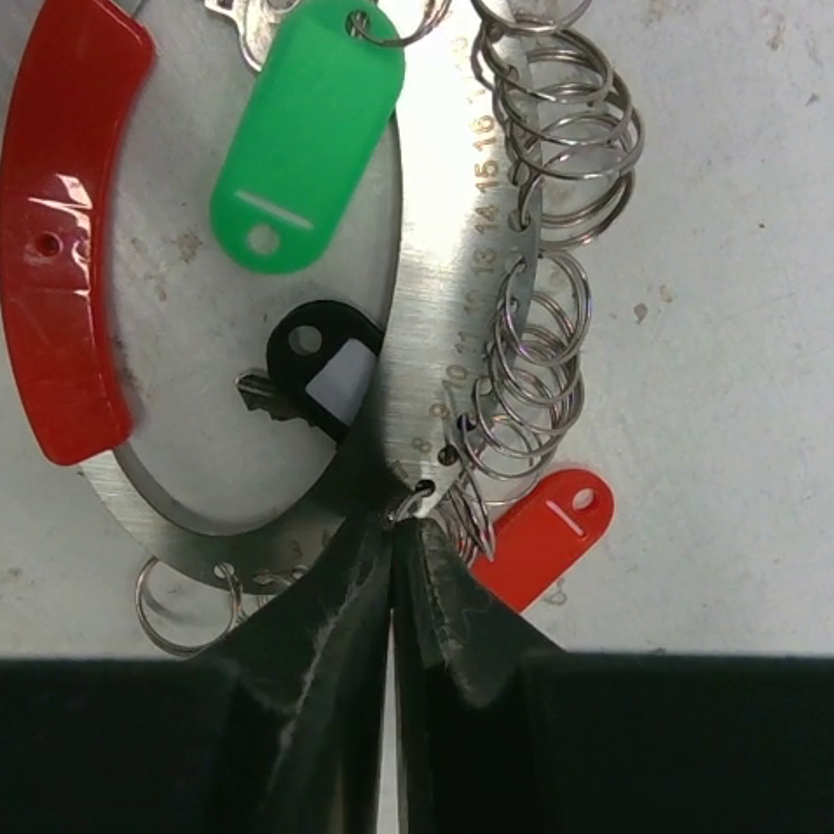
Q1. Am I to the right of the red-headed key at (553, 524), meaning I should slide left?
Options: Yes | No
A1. No

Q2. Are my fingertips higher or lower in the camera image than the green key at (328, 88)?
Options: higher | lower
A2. lower

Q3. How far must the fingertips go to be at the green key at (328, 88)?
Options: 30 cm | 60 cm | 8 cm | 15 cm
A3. 8 cm

